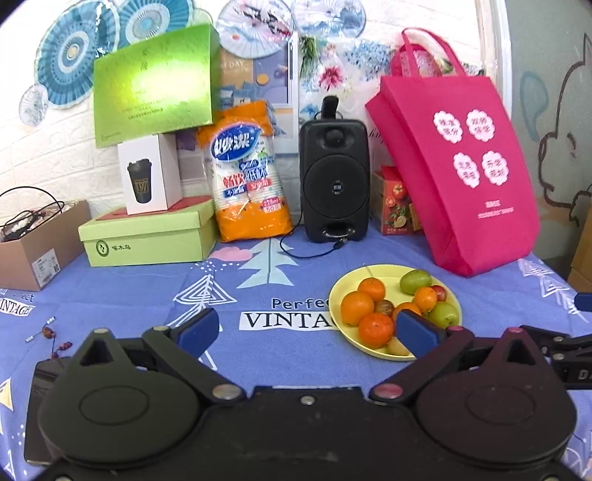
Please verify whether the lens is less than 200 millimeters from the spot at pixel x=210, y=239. no
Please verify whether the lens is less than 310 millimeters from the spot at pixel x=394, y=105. no
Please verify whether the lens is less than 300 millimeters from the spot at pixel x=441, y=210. no
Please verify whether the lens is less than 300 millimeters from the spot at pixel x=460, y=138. no
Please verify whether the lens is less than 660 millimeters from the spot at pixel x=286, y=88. yes
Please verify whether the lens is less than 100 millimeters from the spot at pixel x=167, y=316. no
